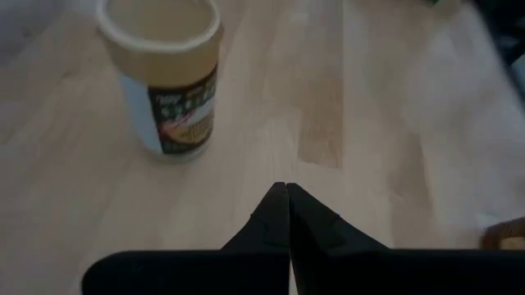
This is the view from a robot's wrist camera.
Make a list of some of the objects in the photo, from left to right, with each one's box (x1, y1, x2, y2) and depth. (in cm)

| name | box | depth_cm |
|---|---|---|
| paper cup | [97, 0, 223, 159] | 12.5 |
| brown object | [480, 217, 525, 250] | 20.5 |

